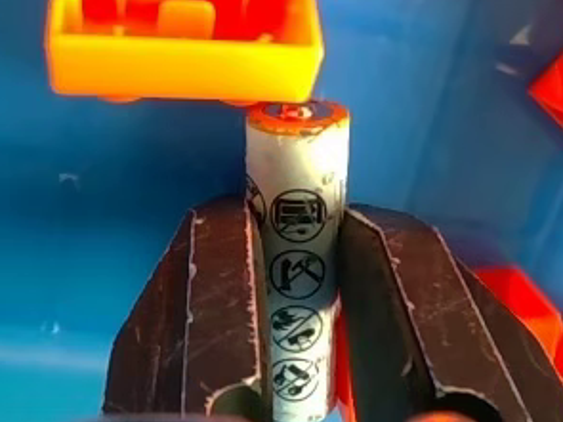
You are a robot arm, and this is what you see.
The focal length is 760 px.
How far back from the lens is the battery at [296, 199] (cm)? 10 cm
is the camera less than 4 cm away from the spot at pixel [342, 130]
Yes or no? no
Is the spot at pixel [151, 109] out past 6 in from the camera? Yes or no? no
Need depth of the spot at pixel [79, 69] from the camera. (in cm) 8 cm
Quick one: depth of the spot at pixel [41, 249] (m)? 0.11 m
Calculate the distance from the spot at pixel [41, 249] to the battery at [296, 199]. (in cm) 4 cm
